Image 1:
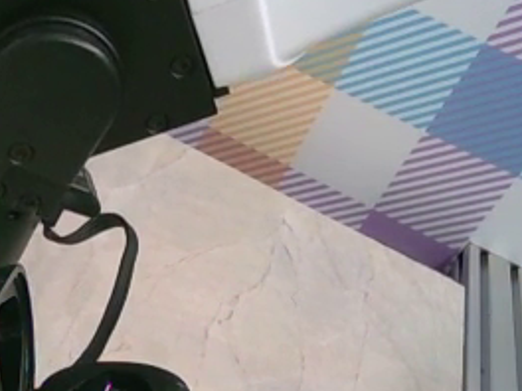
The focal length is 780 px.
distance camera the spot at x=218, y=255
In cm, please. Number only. 58.3
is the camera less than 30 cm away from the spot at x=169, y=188 no
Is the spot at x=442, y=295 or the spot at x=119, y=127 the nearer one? spot at x=119, y=127
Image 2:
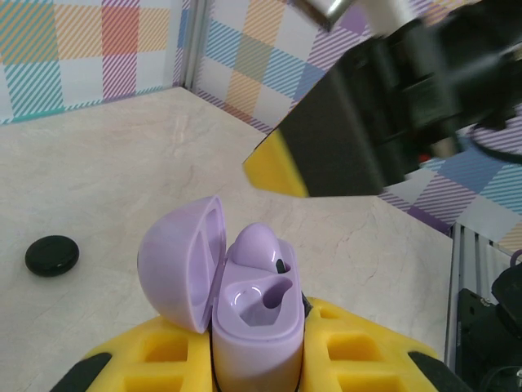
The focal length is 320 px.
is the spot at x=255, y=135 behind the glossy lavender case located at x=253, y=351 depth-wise yes
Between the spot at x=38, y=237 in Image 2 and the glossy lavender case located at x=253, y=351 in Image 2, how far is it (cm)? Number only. 39.5
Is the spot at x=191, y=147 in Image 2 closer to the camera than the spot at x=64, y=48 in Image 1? no
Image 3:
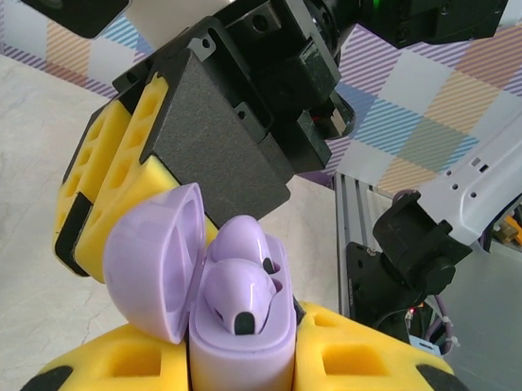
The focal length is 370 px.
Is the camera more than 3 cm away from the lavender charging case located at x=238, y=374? yes
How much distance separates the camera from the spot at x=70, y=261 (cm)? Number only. 11.6
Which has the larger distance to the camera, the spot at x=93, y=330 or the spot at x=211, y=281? spot at x=93, y=330
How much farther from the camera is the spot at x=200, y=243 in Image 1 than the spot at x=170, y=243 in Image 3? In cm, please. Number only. 51.5
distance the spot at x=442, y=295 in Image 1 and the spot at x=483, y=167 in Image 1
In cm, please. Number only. 12.9
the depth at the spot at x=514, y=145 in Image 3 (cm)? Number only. 34.6
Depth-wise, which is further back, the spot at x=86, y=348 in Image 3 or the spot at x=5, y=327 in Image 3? spot at x=5, y=327 in Image 3
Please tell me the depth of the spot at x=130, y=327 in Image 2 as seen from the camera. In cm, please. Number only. 31.9
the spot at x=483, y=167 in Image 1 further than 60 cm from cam yes
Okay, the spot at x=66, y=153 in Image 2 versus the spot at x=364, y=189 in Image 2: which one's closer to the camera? spot at x=364, y=189 in Image 2
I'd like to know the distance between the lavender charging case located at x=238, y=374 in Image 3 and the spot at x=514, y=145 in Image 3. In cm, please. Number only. 37.6
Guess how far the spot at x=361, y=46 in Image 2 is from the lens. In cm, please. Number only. 13.4
